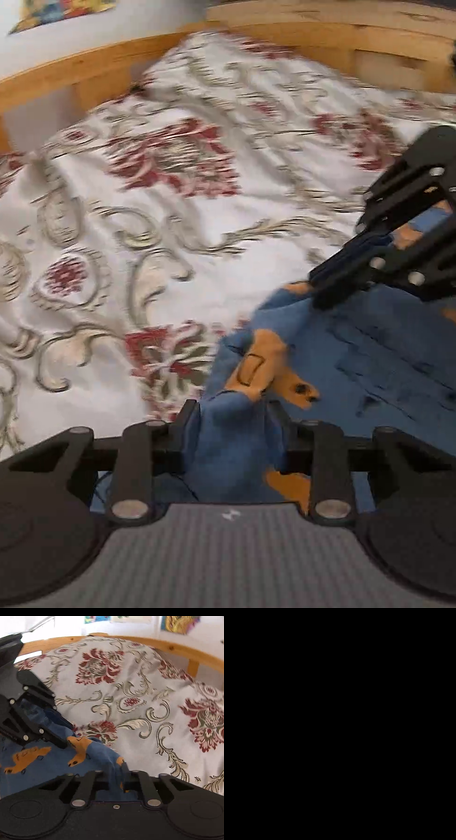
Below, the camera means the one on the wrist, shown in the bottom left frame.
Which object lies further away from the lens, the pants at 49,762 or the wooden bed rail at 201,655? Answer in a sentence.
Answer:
Of the pair the pants at 49,762 and the wooden bed rail at 201,655, the one farther out is the wooden bed rail.
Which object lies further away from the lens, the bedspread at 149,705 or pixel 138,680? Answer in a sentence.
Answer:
Of the pair the bedspread at 149,705 and pixel 138,680, the one farther out is pixel 138,680.
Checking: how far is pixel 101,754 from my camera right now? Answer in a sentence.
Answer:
The camera is separated from pixel 101,754 by 160 millimetres.
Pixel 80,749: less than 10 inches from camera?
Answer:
Yes.
